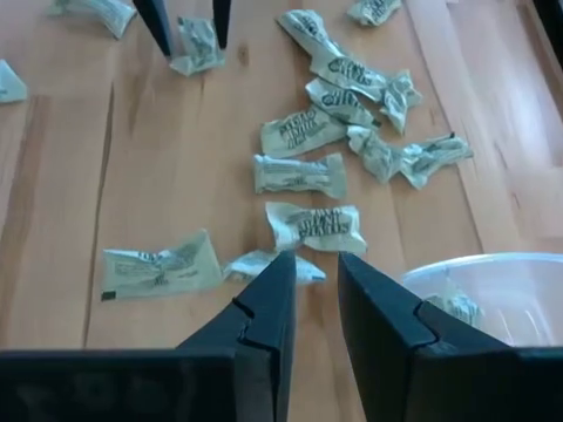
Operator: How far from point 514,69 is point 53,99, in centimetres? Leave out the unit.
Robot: 34.4
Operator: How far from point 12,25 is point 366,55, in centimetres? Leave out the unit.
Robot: 23.9
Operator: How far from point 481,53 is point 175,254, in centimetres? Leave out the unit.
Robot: 29.2
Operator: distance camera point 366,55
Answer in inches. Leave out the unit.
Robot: 11.3
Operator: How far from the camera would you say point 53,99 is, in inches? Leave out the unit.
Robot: 9.0
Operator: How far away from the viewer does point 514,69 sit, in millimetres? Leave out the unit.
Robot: 311
